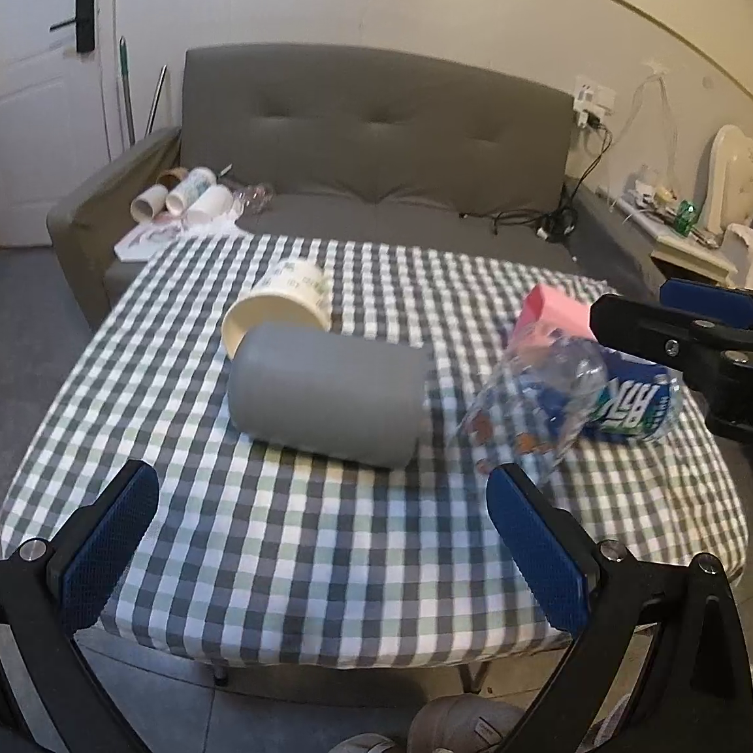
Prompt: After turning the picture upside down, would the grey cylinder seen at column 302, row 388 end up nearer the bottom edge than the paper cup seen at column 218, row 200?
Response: no

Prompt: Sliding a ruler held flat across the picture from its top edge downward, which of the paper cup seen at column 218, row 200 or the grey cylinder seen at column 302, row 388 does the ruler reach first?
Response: the paper cup

